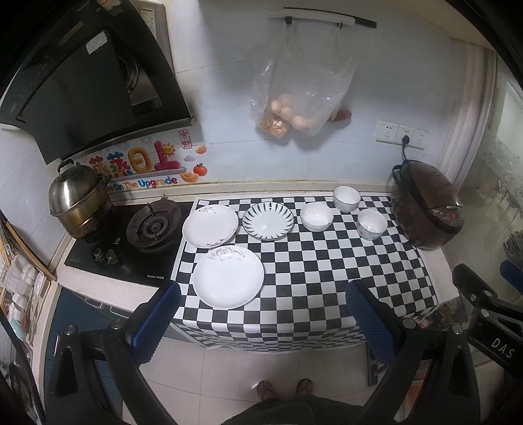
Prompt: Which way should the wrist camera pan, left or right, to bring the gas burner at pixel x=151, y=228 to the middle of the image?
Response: Left.

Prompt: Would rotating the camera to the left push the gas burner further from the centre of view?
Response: No.

